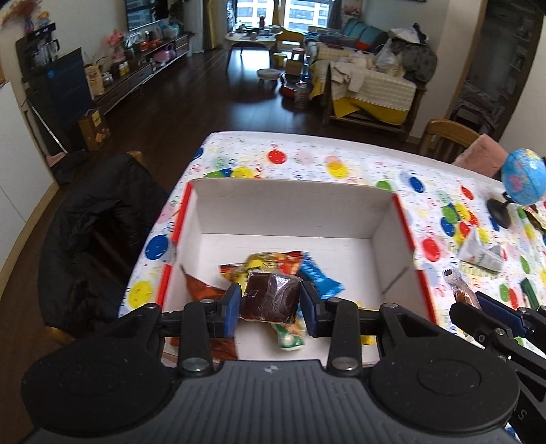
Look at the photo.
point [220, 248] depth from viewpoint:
0.38 m
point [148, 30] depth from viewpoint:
2.43 m
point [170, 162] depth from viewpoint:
1.65 m
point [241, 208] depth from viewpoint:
0.35 m
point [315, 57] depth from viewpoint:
2.16 m
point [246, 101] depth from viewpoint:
2.30 m
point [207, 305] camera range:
0.10 m
